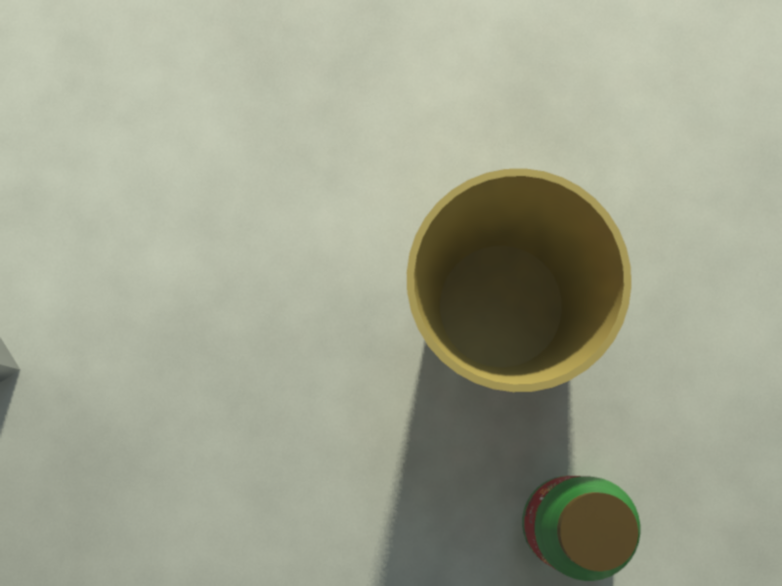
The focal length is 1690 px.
If you stretched a string from the bottle seen at (582, 526) straight to the cup seen at (518, 279), how long would it be? Use millimetres. Looks like 155 mm.
Find the depth of pixel (494, 337). Use millimetres. Estimated at 769 mm.
Let me check the distance from pixel (356, 166) to pixel (539, 343). Use millimetres. The distance is about 117 mm.
Can you tell me which is farther away, the bottle seen at (582, 526) or the cup seen at (518, 279)? The cup lies farther out.
Distance of pixel (429, 344) from the lens? Use millimetres. Approximately 658 mm.
